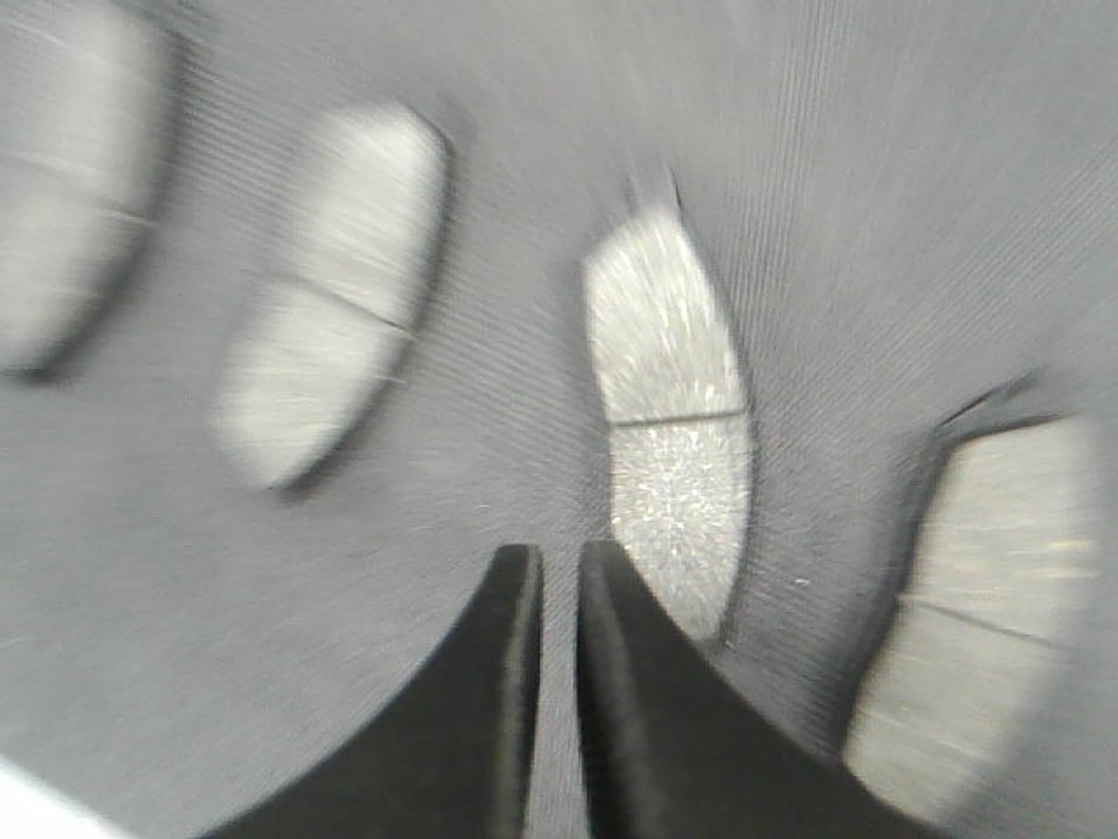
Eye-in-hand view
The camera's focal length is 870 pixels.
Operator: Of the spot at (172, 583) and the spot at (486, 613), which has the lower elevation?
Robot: spot at (172, 583)
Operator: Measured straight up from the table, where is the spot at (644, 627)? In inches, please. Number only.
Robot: 5.8
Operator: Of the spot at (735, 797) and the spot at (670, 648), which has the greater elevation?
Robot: spot at (735, 797)
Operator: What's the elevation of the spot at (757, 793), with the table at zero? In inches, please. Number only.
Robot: 6.9
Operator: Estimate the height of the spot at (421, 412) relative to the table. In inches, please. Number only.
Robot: 0.0
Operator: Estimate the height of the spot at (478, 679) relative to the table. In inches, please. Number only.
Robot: 6.4
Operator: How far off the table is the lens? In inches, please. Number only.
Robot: 9.4
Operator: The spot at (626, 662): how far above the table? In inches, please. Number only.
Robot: 6.1
